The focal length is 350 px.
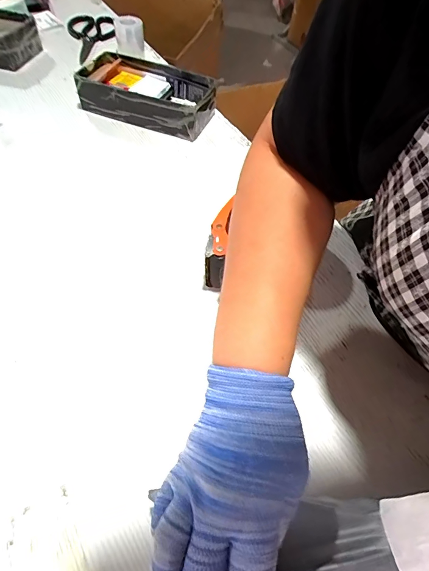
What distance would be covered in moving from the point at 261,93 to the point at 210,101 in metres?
0.659

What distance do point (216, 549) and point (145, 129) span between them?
0.567m

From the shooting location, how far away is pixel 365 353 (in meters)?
0.368

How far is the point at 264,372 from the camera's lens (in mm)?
236

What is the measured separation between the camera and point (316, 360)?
14.25 inches

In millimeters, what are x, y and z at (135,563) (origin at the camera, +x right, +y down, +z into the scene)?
(-59, 207, 257)

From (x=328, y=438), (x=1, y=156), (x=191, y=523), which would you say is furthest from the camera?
(x=1, y=156)

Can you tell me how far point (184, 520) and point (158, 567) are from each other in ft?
0.087

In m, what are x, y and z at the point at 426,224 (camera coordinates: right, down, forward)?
(0.113, -0.032, 0.185)

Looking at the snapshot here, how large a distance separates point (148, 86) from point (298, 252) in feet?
1.636

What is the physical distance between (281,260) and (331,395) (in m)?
0.165

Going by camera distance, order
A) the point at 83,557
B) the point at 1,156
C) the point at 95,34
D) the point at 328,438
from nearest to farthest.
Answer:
the point at 83,557 < the point at 328,438 < the point at 1,156 < the point at 95,34

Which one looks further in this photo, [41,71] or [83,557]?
[41,71]

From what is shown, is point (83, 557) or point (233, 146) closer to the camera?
point (83, 557)

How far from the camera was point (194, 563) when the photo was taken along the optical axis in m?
0.196

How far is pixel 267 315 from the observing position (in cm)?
25.1

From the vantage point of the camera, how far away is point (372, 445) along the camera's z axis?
316mm

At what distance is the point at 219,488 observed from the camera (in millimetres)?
208

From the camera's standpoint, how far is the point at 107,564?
25.7 cm

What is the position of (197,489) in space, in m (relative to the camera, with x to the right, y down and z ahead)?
(-0.011, 0.129, 0.220)

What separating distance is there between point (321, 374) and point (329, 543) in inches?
6.25

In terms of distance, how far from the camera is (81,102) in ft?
1.923

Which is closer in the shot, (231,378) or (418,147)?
(418,147)
